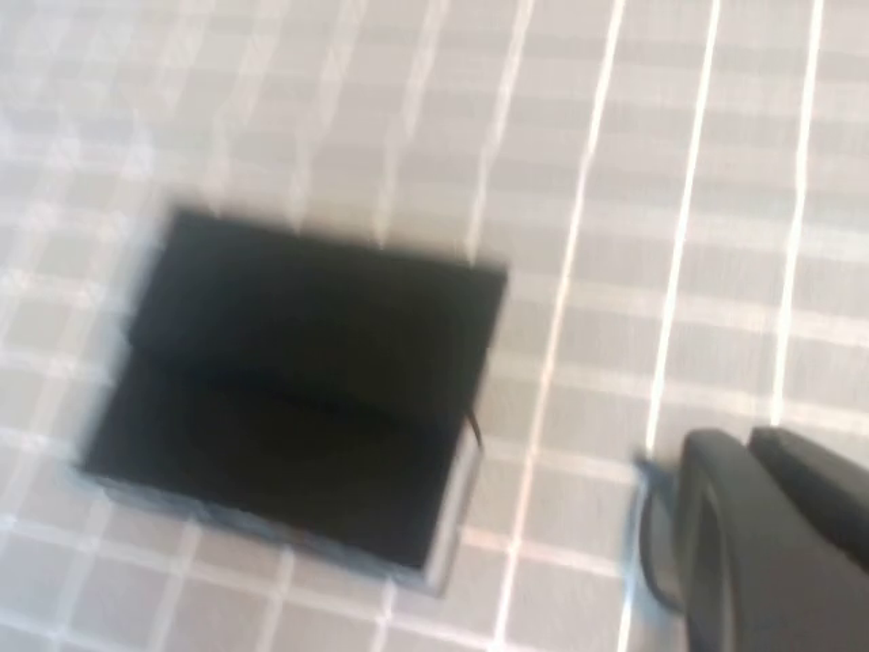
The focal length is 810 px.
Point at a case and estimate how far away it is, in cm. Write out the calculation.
Location: (299, 393)
Edges: (128, 331), (479, 431)
Size in pixels = √((479 − 128)² + (431 − 331)²) = 365 px
Physical size ≈ 16.5 cm
Distance = focal length × physical size ÷ size in pixels = 810 × 16.5 ÷ 365 = 36.6 cm
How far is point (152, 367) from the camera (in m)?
0.37
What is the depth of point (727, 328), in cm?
37.1
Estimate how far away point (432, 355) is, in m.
0.34
